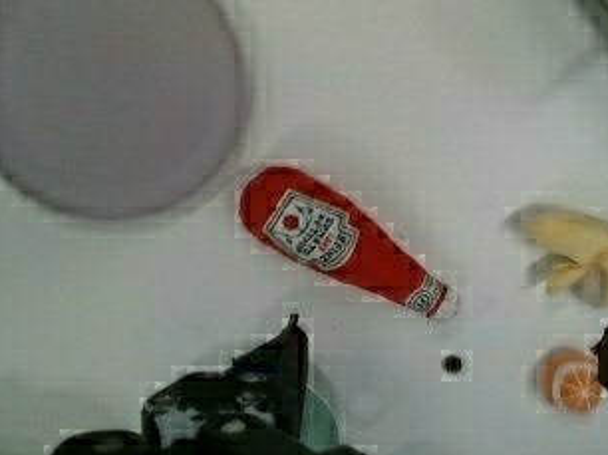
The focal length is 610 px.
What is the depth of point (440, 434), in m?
0.55
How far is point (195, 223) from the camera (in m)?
0.55
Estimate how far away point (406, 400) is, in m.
0.55
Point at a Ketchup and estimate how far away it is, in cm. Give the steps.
Location: (299, 215)
Edge pixels: (334, 276), (370, 219)
Size in pixels = √((370 - 334)² + (276 - 219)²) = 67 px
True size ≈ 5.8 cm
Distance = focal length × true size / size in pixels = 610 × 5.8 / 67 = 52.8 cm
